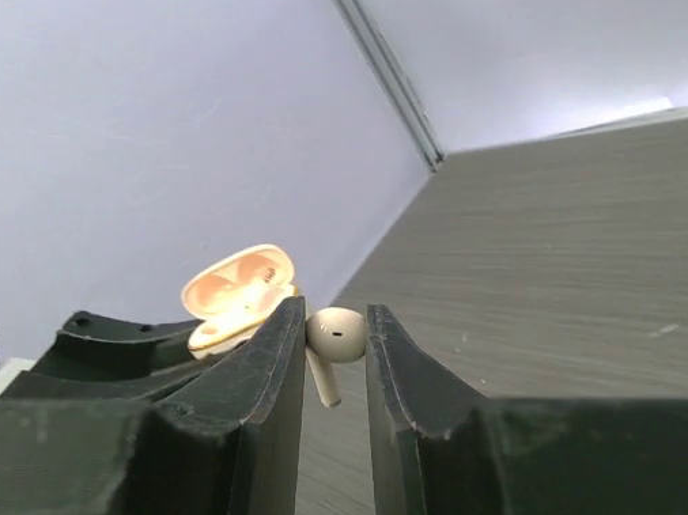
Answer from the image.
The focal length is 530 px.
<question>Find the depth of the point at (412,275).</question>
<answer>70.0 cm</answer>
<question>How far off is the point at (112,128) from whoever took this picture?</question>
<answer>62.9 cm</answer>
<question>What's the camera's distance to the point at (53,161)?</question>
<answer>58.9 cm</answer>
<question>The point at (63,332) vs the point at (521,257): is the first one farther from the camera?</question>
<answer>nope</answer>
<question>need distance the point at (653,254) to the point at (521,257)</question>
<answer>13.8 cm</answer>
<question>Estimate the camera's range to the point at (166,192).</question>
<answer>67.2 cm</answer>
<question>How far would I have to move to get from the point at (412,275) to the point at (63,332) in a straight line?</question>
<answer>50.1 cm</answer>
